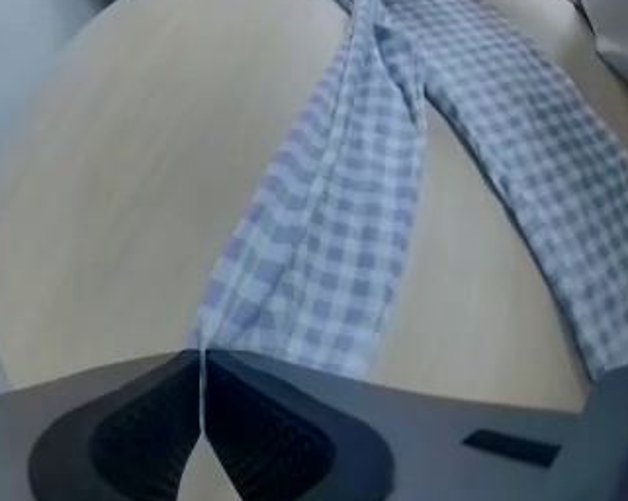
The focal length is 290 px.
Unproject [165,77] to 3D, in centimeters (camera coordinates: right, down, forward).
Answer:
(-17.3, -21.8, 29.6)

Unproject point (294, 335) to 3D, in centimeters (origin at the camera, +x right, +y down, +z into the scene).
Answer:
(-1.2, 5.8, 20.6)

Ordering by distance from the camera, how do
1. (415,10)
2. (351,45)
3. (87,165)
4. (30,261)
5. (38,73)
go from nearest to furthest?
(30,261) → (87,165) → (351,45) → (415,10) → (38,73)

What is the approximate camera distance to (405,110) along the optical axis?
27.1 centimetres

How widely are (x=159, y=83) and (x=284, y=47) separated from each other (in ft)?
0.534

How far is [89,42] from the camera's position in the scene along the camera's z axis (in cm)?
34.1

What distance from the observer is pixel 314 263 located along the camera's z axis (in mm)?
226

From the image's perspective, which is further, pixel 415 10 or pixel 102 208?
pixel 415 10

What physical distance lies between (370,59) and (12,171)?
48.0 cm

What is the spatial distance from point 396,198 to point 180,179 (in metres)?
0.188

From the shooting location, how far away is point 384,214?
9.41 inches

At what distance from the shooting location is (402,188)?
24.8 centimetres

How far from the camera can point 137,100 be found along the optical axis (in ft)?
0.933

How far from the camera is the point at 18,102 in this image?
0.465m

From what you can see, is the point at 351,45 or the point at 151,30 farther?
the point at 151,30

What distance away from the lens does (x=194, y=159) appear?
256 millimetres

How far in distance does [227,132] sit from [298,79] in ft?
0.326

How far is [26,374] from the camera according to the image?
18.0 centimetres

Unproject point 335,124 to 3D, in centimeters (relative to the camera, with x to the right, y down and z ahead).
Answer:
(2.2, -10.2, 23.8)

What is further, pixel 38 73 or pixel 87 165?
pixel 38 73

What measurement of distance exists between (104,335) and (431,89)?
0.380 meters

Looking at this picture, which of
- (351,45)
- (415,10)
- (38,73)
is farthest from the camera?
(38,73)

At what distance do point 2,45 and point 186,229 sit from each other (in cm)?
87.4
